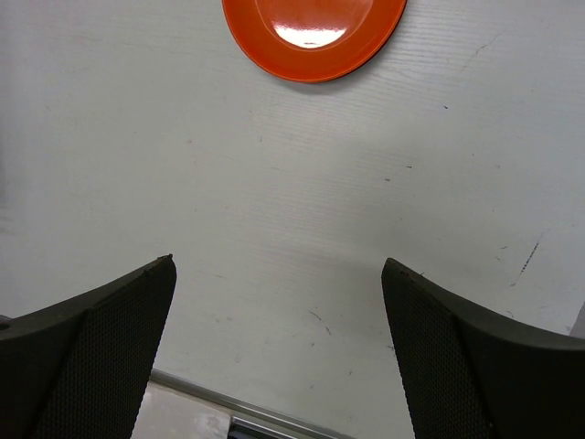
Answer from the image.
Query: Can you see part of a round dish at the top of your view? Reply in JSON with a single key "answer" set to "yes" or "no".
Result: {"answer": "yes"}
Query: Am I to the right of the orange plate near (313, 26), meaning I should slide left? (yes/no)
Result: no
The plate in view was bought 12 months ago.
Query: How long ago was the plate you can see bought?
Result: 12 months ago
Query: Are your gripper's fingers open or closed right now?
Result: They are open.
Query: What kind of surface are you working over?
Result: It is a pale, whitish-grey flat surface with scuffs and dark scratches.
